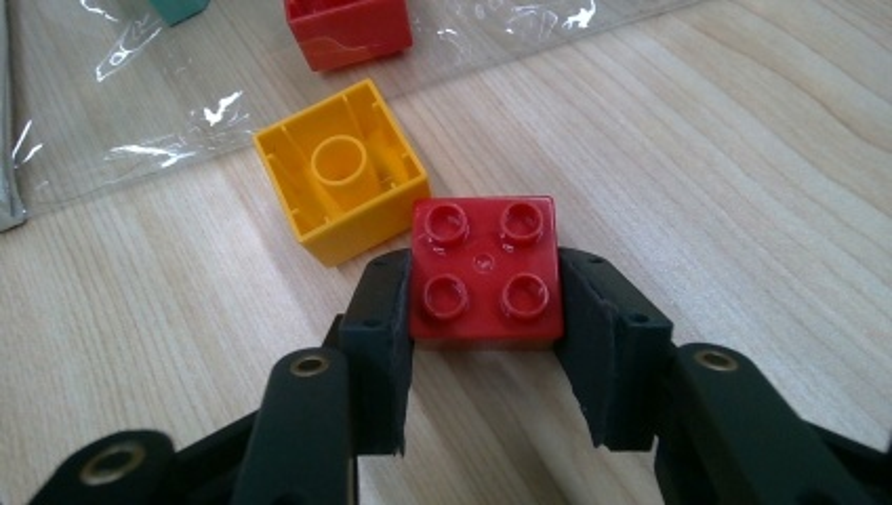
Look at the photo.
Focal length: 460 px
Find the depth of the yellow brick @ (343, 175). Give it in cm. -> 11.3 centimeters
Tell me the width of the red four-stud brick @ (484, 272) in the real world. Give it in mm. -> 27 millimeters
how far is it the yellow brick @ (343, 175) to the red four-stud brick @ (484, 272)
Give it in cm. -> 4.8 centimeters
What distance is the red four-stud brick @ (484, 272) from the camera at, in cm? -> 8.5 centimeters
